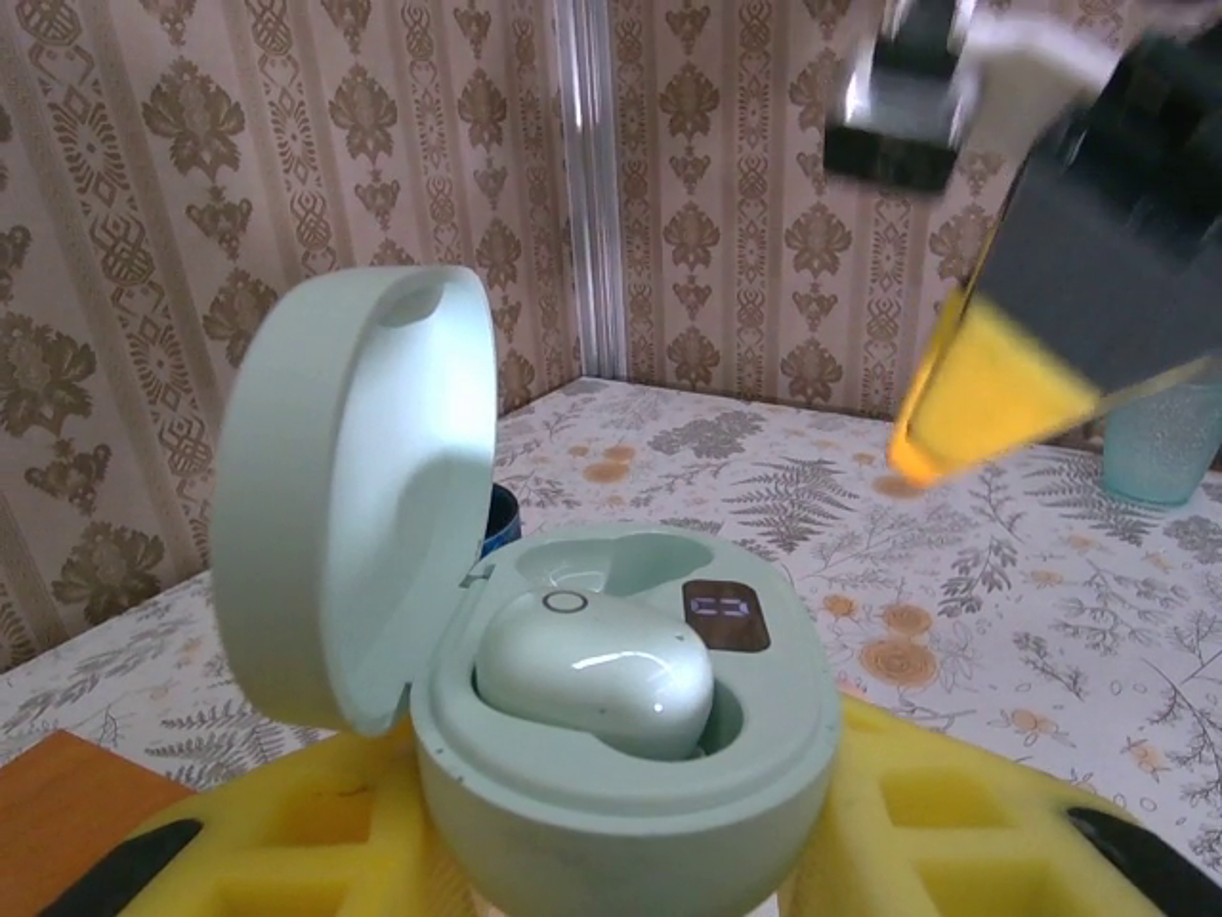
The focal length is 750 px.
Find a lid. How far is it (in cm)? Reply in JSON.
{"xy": [358, 440], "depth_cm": 7.2}
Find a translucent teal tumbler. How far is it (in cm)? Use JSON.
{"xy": [1159, 438], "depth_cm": 51.2}
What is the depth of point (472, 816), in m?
0.056
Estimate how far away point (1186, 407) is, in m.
0.497
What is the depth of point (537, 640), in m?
0.063
